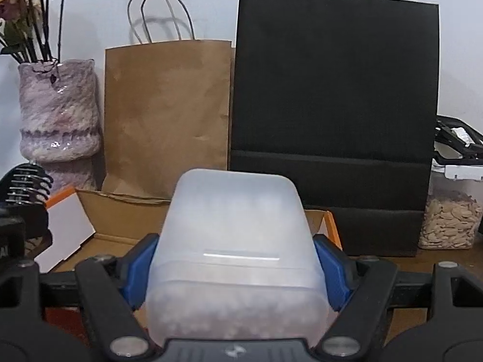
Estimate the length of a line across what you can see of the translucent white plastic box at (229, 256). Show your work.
Actual span ~ 5.5 cm
Edge pixels: (153, 256), (319, 258)
Apparent span = sqrt((319 - 153)**2 + (258 - 256)**2) = 166 px
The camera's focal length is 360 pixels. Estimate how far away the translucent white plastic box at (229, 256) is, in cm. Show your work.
Depth = focal length * actual span / apparent span = 360 * 5.5 / 166 = 11.9 cm
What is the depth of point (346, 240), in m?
0.434
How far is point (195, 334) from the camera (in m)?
0.099
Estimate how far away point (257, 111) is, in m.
0.425
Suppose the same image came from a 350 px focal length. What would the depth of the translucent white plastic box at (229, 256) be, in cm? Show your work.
Depth = focal length * actual span / apparent span = 350 * 5.5 / 166 = 11.6 cm
